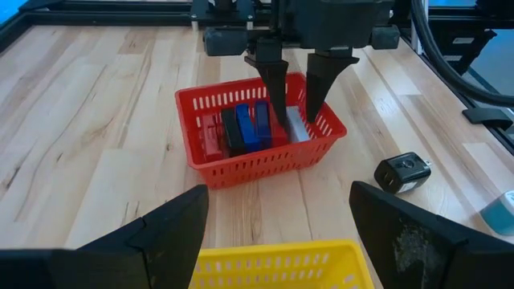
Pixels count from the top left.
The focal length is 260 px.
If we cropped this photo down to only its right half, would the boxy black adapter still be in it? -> yes
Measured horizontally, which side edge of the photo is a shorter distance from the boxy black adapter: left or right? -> right
